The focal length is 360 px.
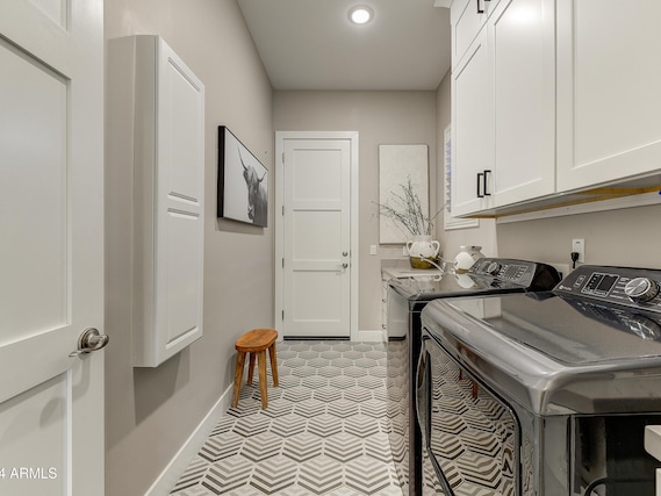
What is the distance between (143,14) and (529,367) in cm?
169

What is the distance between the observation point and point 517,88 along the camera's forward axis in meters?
1.31

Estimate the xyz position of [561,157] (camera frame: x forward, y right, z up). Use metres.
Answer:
(1.05, 0.69, 0.27)

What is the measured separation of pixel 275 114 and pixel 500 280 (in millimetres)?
3168

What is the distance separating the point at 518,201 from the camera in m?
1.34

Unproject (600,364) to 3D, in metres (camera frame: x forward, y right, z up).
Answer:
(0.52, 0.40, -0.17)

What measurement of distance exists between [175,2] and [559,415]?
2041 millimetres

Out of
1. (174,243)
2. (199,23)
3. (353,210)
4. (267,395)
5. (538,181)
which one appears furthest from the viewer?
(353,210)

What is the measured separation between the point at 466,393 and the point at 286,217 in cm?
337

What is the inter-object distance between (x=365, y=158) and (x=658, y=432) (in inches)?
146

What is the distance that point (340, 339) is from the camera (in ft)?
13.1

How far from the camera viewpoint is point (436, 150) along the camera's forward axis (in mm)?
3917

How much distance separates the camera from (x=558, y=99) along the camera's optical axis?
105cm

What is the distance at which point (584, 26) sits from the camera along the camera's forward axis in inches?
36.8

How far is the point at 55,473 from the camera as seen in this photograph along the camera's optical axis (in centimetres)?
82

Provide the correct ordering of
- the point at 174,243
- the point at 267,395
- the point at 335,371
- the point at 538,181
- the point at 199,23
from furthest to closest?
the point at 335,371, the point at 267,395, the point at 199,23, the point at 174,243, the point at 538,181

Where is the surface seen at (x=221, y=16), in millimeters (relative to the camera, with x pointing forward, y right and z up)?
(2268, -671, 1427)

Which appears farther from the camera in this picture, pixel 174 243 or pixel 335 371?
pixel 335 371

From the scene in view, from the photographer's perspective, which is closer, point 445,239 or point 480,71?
point 480,71

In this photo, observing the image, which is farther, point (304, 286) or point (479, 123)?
point (304, 286)

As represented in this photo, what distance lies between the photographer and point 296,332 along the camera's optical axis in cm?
401

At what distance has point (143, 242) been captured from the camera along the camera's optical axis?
4.35 feet

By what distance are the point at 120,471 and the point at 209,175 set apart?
147 cm
